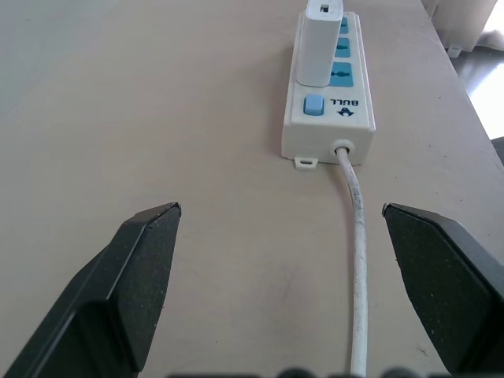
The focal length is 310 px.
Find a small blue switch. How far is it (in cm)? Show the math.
Location: (313, 104)
Edges: (304, 105), (324, 105)
Span in the image = 324 - 304 = 20 px
Real span ≈ 1.2 cm
Distance from the camera = focal length * real span / span in the image = 310 * 1.2 / 20 = 18.6 cm
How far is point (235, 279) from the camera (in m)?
0.17
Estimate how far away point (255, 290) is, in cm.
16.5
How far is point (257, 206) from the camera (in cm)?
19.8
